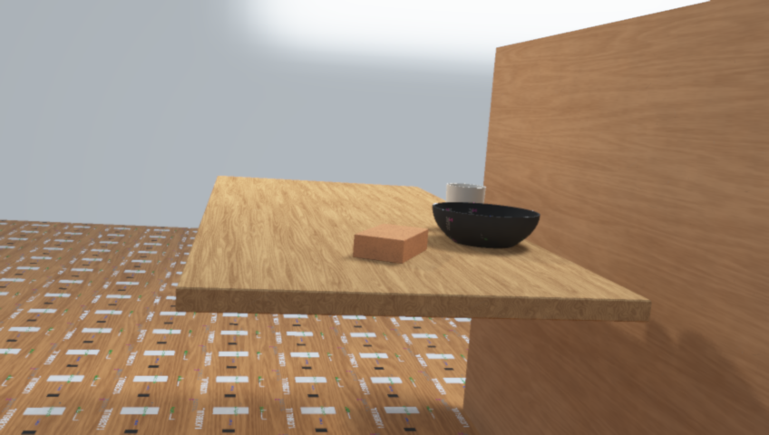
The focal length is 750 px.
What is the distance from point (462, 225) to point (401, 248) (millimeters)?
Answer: ~197 millimeters
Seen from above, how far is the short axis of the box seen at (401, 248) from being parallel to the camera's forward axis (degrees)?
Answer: ~72°
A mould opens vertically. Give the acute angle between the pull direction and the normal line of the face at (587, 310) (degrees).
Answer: ~90°
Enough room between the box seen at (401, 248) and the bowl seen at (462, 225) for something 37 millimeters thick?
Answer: Yes
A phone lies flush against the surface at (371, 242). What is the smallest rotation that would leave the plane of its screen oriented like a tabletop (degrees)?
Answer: ~90°
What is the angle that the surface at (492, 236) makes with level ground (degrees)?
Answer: ~52°
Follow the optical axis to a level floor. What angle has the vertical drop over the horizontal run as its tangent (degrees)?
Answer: ~8°
